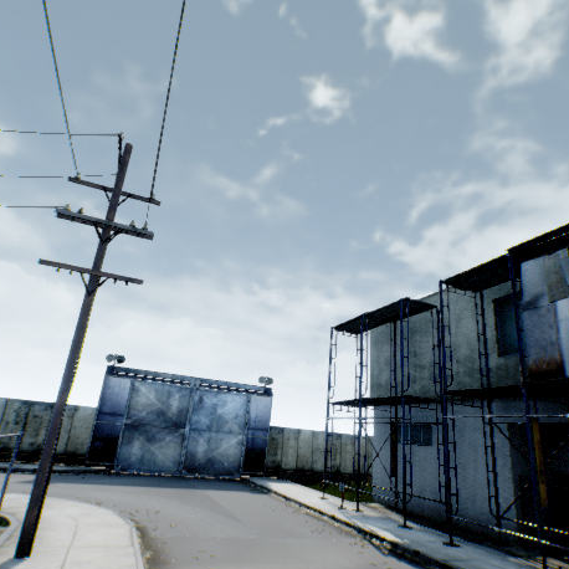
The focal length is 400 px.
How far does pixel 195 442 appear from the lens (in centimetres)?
2620

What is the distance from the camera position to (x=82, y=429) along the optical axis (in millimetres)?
23993

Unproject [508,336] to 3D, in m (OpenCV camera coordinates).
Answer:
(8.70, 2.06, 15.50)

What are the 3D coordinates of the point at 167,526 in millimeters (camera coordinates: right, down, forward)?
(-3624, 7483, 11917)

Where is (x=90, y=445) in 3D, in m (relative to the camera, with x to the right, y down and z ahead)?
(-11.89, 9.91, 23.76)

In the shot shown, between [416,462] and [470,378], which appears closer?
[470,378]

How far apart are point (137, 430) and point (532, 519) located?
2150cm

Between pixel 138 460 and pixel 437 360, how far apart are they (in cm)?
1904

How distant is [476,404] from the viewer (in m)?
16.0

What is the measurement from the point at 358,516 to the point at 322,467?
14.3m

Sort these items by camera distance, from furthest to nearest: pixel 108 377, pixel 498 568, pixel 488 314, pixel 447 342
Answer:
pixel 108 377
pixel 447 342
pixel 488 314
pixel 498 568

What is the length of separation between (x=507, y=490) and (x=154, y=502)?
43.5ft

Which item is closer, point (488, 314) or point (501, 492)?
point (501, 492)

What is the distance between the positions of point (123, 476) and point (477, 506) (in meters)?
18.2

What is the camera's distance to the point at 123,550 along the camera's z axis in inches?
336

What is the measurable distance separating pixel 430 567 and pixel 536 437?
4475mm

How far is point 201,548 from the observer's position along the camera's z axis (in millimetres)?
9983

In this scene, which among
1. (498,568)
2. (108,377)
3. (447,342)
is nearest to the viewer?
(498,568)

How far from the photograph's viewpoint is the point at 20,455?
73.4ft

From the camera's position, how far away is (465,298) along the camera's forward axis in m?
17.7

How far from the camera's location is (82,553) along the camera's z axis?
8.11 metres

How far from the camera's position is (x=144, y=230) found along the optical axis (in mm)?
10496

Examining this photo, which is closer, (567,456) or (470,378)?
(567,456)
